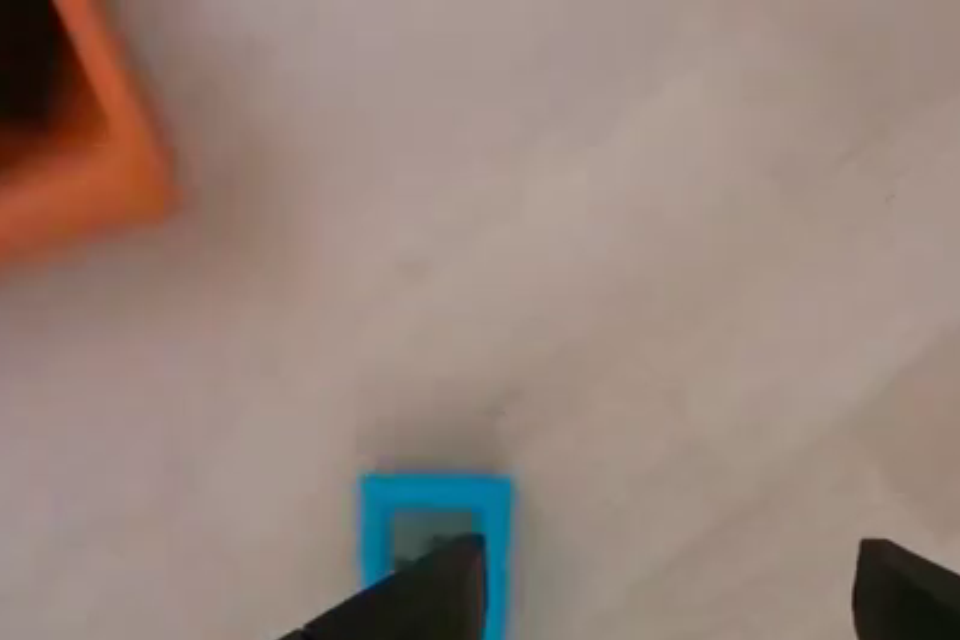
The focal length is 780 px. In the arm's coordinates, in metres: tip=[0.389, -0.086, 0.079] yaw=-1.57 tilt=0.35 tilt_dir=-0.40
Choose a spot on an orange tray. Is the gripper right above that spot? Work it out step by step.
Orange tray: at (70, 181)
Spot straight below the gripper: (586, 500)
Gap right in the image ≈ -0.093 m
Gap up in the image ≈ 0.060 m
Image right, in the arm's axes = (cos(yaw), sin(yaw)) = (cos(-1.57), sin(-1.57)) = (0.001, -1.000)
Image up, in the arm's axes = (-sin(yaw), cos(yaw)) = (1.000, 0.001)
Move = gap right * image right + gap up * image up = -0.093 * (0.001, -1.000) + 0.060 * (1.000, 0.001) = (0.060, 0.093) m
New position = tip + move = (0.389, -0.086) + (0.060, 0.093) = (0.449, 0.007) m
Length of the move = sqrt(0.060^2 + 0.093^2) = 0.111 m
Lined up (within 0.02 m)? 0.111 >= 0.02, so no
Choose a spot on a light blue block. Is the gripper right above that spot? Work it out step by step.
Light blue block: at (398, 494)
Spot straight below the gripper: (586, 500)
Gap right in the image ≈ -0.046 m
Gap up in the image ≈ 0.003 m
Image right, in the arm's axes = (cos(yaw), sin(yaw)) = (cos(-1.57), sin(-1.57)) = (0.001, -1.000)
Image up, in the arm's axes = (-sin(yaw), cos(yaw)) = (1.000, 0.001)
Move = gap right * image right + gap up * image up = -0.046 * (0.001, -1.000) + 0.003 * (1.000, 0.001) = (0.003, 0.046) m
New position = tip + move = (0.389, -0.086) + (0.003, 0.046) = (0.392, -0.040) m
Length of the move = sqrt(0.003^2 + 0.046^2) = 0.046 m
Lined up (within 0.02 m)? 0.046 >= 0.02, so no
